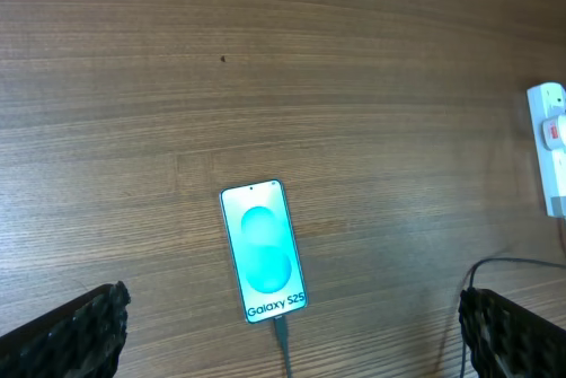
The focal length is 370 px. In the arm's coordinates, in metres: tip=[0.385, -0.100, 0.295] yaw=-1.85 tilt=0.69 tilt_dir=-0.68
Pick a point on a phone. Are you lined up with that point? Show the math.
Phone: pixel (256, 212)
Spot straight below the gripper: (208, 254)
Error right in the image ~ 0.049 m
Error up in the image ~ 0.044 m
Image right, in the arm's axes = (cos(yaw), sin(yaw)) = (cos(-1.85), sin(-1.85)) = (-0.276, -0.961)
Image up, in the arm's axes = (-sin(yaw), cos(yaw)) = (0.961, -0.276)
Move = error right * image right + error up * image up = 0.049 * (-0.276, -0.961) + 0.044 * (0.961, -0.276) = (0.029, -0.059) m
Target = tip + move = (0.385, -0.100) + (0.029, -0.059) = (0.414, -0.159) m
Distance to move = sqrt(0.029**2 + (-0.059)**2) = 0.066 m
Lined up (within 0.02 m)? 0.066 >= 0.02, so no
